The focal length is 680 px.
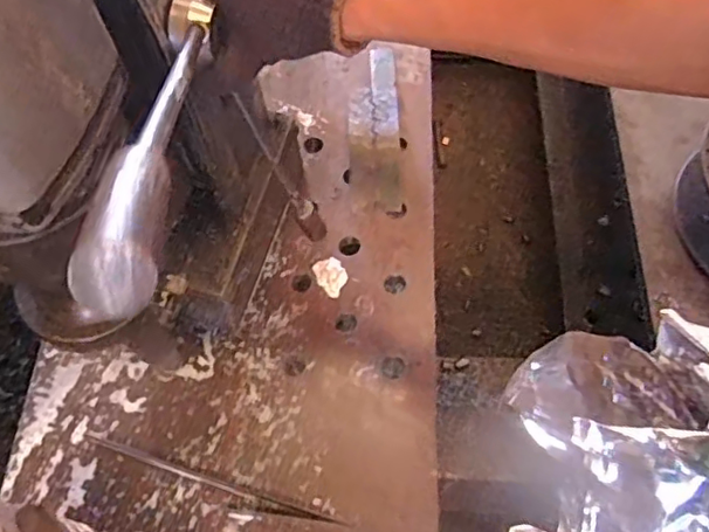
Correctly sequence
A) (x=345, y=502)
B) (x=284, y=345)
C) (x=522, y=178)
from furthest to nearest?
(x=522, y=178)
(x=284, y=345)
(x=345, y=502)

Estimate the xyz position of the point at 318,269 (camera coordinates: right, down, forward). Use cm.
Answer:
(-4.2, 0.4, 78.4)

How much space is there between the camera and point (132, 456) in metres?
0.698

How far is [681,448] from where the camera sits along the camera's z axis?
19.06 inches

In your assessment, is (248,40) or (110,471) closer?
(248,40)

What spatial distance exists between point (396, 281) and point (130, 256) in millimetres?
616

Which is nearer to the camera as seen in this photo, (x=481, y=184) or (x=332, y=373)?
(x=332, y=373)

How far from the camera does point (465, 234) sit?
5.531 feet

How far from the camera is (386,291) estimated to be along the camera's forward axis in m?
0.769

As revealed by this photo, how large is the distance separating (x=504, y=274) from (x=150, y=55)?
1320 mm

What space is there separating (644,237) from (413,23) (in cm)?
52.5

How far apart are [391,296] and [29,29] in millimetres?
507

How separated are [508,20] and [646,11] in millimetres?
75

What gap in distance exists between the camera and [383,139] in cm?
84.0

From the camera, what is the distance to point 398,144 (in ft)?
2.797

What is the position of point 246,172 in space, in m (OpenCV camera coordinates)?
(-0.111, -0.096, 0.689)

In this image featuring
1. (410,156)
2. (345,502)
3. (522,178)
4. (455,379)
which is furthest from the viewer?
(522,178)

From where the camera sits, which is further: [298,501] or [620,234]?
[620,234]

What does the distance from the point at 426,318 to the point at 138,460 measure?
0.337 m

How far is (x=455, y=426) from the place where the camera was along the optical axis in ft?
3.529

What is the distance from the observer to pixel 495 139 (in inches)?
68.60

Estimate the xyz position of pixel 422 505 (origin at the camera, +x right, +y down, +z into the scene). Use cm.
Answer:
(6.6, 23.2, 66.3)

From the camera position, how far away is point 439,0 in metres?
0.402
